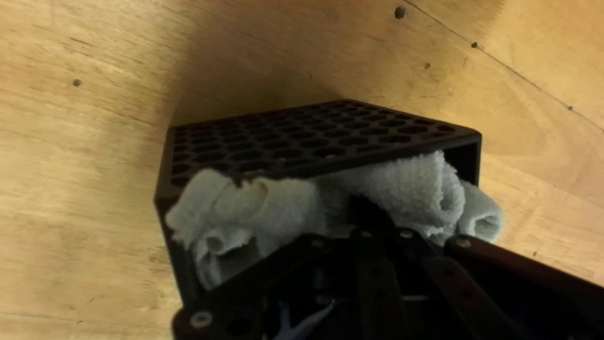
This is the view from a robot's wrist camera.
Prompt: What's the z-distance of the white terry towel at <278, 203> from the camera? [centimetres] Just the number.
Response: 12.5

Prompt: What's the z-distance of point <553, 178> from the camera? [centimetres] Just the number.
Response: 37.4

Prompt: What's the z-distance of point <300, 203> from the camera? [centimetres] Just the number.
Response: 12.8

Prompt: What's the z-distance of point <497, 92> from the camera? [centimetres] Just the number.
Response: 31.3

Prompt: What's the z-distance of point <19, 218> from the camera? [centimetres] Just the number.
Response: 22.2

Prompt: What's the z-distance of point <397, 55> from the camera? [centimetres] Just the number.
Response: 27.1

